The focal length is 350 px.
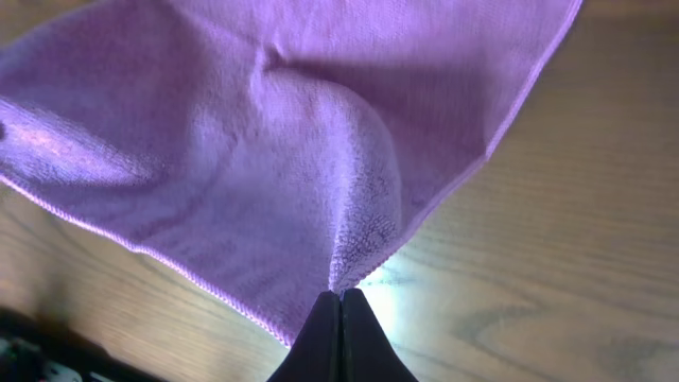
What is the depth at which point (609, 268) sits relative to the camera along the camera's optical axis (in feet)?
0.701

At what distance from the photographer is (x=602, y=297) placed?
21.9 cm

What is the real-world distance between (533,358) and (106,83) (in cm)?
35.8

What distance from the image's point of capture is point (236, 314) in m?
0.324

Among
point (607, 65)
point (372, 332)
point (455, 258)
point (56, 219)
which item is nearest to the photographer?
point (372, 332)

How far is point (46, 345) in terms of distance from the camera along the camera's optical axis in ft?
1.378

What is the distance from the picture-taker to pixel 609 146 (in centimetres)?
19.9

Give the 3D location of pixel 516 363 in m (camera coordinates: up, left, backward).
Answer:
(-0.126, -0.130, -0.247)

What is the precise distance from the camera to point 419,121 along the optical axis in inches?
8.97

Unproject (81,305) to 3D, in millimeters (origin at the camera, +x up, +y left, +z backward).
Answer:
(-136, 301, -402)

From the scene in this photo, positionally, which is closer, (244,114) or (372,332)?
(372,332)

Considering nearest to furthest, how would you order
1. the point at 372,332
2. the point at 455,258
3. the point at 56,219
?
the point at 372,332
the point at 455,258
the point at 56,219

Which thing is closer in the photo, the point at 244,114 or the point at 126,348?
the point at 244,114

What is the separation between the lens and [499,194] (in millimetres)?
225

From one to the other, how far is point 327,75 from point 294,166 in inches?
2.64

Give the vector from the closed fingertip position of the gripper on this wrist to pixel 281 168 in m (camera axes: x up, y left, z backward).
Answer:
(0.050, 0.039, -0.155)

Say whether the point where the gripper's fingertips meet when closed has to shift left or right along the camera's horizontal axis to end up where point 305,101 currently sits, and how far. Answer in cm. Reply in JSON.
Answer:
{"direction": "left", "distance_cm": 2.1}

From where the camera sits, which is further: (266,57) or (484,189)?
(266,57)

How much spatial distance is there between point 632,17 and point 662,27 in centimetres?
1.5

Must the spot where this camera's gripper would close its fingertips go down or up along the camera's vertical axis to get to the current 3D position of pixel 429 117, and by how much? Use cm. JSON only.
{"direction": "up", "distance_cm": 8.2}

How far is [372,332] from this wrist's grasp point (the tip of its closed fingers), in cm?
2.6

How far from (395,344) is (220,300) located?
167mm

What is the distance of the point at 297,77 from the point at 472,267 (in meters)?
0.181

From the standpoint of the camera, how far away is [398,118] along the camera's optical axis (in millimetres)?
230

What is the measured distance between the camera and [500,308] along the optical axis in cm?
24.2

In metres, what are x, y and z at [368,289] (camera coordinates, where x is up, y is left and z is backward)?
(-0.079, -0.026, -0.272)

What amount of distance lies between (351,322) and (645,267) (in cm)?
22.8
